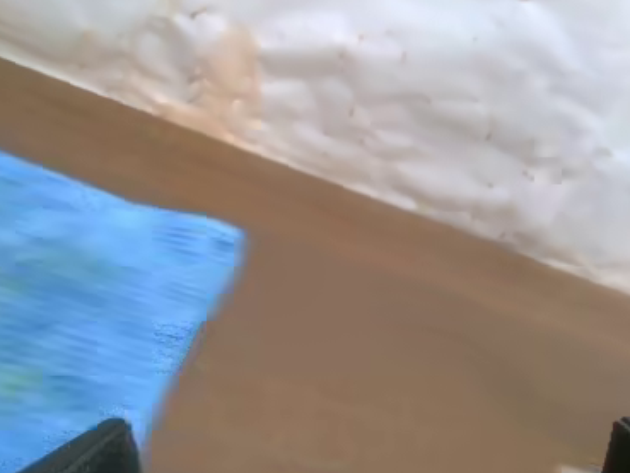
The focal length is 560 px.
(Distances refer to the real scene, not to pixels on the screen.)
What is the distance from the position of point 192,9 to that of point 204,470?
0.448 m

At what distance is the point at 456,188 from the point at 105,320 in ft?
1.332

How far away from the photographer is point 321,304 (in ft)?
1.379

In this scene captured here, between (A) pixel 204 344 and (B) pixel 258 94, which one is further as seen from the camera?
(B) pixel 258 94

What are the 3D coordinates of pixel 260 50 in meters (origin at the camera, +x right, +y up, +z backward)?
(-0.054, 0.188, -0.568)

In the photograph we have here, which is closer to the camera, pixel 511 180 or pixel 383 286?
pixel 383 286

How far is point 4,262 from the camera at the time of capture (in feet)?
1.140

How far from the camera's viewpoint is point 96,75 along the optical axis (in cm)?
59.8

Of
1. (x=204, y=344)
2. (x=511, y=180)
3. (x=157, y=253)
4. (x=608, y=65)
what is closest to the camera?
(x=204, y=344)

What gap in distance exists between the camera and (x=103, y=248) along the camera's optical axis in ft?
1.275

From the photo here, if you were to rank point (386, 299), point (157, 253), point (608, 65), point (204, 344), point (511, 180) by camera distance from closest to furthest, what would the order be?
1. point (204, 344)
2. point (157, 253)
3. point (386, 299)
4. point (608, 65)
5. point (511, 180)

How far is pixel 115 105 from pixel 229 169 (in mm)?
145

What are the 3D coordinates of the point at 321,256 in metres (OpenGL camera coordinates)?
(0.007, -0.018, -0.478)

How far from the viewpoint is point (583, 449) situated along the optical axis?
1.242 feet

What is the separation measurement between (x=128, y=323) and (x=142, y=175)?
0.620 feet

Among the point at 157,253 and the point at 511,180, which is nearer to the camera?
the point at 157,253

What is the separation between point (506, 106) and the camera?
0.564 m

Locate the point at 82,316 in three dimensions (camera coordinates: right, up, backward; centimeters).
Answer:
(-13.4, -4.7, -33.2)

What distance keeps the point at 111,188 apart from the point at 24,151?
2.95 inches

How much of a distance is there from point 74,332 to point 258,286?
0.135m

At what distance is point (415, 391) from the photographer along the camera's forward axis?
37.4cm

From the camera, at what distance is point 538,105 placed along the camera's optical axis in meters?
0.560

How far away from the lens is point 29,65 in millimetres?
601
